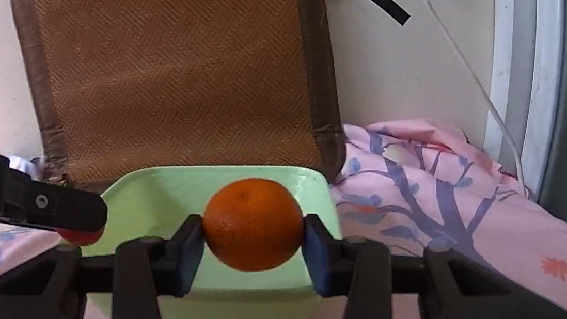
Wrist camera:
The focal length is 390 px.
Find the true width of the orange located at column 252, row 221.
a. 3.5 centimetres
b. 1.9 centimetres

a.

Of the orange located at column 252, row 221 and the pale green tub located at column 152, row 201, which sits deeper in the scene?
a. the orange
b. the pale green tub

b.

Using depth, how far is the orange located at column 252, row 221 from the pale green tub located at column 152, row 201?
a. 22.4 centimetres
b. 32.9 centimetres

a.

